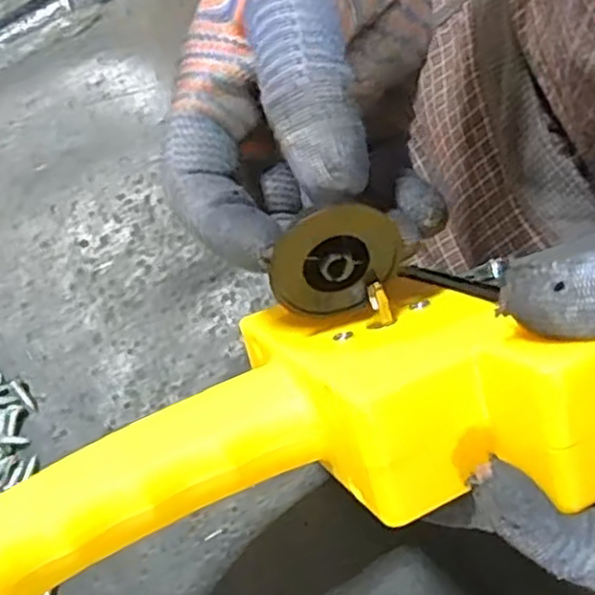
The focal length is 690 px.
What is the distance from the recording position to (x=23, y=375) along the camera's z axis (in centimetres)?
29.3

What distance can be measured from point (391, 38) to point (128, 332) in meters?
0.152

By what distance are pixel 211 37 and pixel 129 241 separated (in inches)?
4.36

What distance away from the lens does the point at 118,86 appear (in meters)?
0.333

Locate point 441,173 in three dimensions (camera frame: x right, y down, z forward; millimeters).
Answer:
(82, -68, 398)

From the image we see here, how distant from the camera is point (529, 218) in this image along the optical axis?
1.118ft

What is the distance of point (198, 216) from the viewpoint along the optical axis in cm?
20.8

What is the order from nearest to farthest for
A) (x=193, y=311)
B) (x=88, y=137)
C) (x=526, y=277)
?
(x=526, y=277)
(x=193, y=311)
(x=88, y=137)

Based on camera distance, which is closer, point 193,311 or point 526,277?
point 526,277

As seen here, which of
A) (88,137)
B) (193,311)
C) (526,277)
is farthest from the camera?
(88,137)

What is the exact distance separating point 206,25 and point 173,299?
0.374 feet

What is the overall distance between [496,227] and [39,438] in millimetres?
241

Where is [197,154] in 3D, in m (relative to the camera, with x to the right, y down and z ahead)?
(-0.029, -0.041, 0.218)

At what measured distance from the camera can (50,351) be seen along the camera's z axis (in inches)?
11.64

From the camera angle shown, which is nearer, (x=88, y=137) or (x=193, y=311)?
(x=193, y=311)

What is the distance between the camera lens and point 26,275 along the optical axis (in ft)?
1.007

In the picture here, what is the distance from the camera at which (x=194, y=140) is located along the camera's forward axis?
0.718ft

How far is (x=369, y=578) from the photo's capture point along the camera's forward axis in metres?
0.255

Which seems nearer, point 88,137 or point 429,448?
point 429,448

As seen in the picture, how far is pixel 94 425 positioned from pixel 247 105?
0.140 m

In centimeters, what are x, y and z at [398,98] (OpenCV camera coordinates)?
(3.5, -6.6, 24.6)

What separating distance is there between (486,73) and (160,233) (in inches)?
7.12

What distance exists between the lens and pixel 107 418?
0.283m
